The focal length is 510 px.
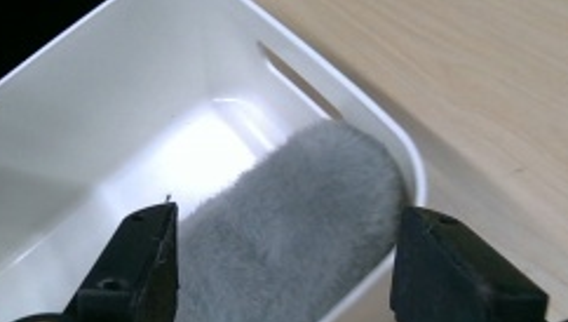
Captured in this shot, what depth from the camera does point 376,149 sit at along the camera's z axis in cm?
18.8

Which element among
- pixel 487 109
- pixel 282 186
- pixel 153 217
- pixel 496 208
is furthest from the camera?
pixel 487 109

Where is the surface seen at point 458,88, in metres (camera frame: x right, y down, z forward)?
(0.096, -0.039, 0.297)

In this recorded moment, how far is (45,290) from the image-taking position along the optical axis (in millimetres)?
293

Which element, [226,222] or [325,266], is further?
[226,222]

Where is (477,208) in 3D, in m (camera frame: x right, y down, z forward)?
(0.094, 0.024, 0.257)

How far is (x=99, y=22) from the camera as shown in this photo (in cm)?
26.2

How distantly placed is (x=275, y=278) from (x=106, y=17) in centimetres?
16.5

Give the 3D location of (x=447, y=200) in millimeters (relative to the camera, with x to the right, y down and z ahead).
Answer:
(81, 21, 263)

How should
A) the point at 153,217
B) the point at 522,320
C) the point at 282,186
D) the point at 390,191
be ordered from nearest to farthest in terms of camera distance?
the point at 522,320
the point at 153,217
the point at 390,191
the point at 282,186

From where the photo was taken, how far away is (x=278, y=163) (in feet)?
0.702

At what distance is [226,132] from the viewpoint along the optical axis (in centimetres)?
31.7

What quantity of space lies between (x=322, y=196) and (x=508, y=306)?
0.407 ft

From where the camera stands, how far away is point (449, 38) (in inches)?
12.46

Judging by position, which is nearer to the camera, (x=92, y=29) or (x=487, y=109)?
(x=92, y=29)

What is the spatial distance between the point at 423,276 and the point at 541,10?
0.884 feet

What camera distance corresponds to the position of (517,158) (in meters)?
0.265

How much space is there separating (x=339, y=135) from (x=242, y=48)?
98 millimetres

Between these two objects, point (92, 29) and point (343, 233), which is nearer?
point (343, 233)

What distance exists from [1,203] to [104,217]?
6.0 cm

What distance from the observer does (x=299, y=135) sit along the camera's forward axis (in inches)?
8.48

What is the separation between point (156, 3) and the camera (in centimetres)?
27.0
